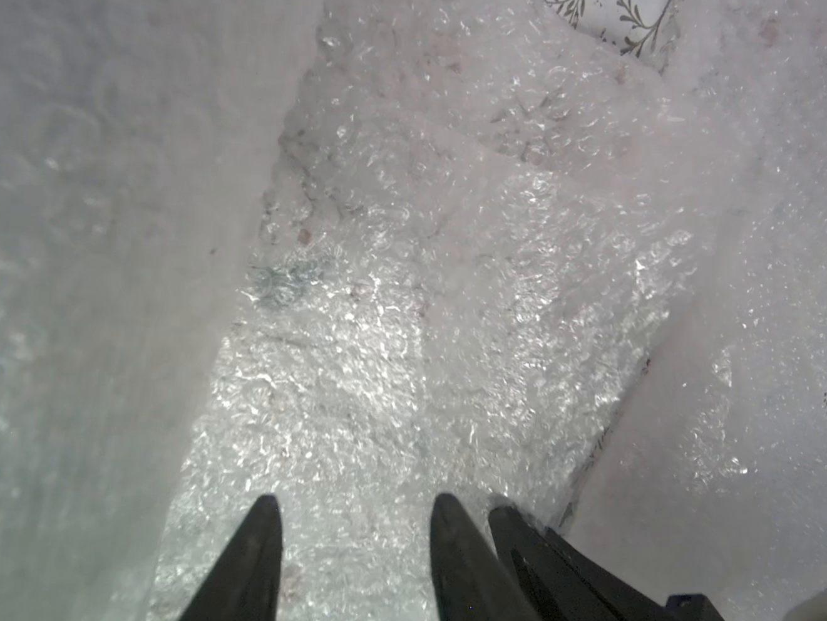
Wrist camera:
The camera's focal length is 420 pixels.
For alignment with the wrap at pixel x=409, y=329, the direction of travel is right.
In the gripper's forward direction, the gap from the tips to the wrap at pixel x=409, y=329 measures 3 in.
